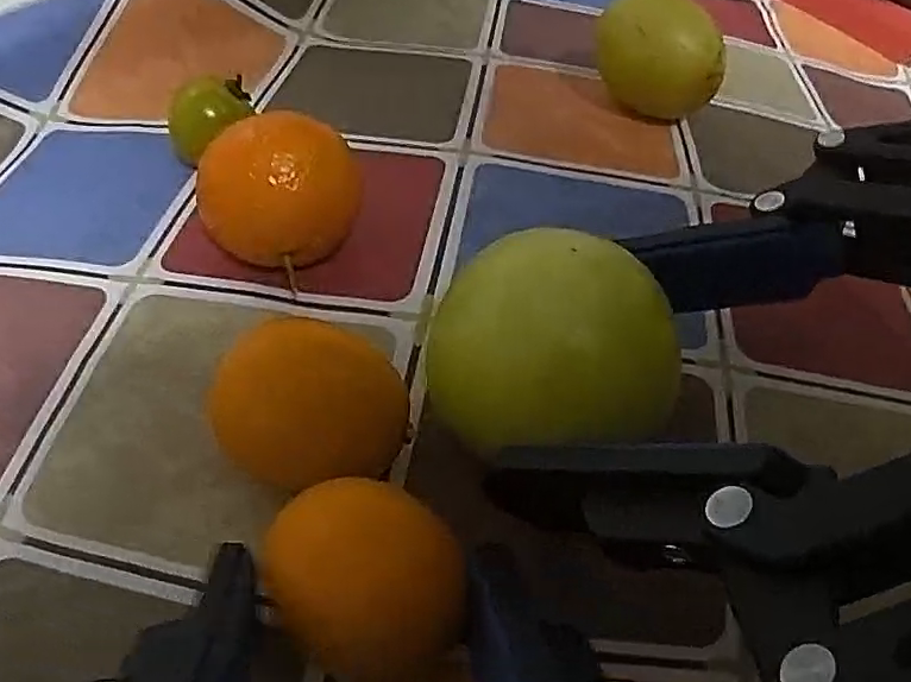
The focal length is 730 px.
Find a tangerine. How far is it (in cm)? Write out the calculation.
Pixel: (365, 576)
Edge pixels: (290, 503), (439, 652)
Span in pixels = sqrt((439 - 290)^2 + (652 - 503)^2) = 211 px
Actual span ≈ 3.3 cm
Depth = focal length * actual span / span in pixels = 730 * 3.3 / 211 = 11.4 cm
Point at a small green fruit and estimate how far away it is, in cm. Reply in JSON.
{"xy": [206, 105], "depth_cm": 19.6}
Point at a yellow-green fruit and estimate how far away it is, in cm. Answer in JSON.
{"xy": [655, 39], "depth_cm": 20.9}
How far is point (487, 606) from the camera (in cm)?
10.2
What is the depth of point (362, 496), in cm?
11.3
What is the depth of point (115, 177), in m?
0.21
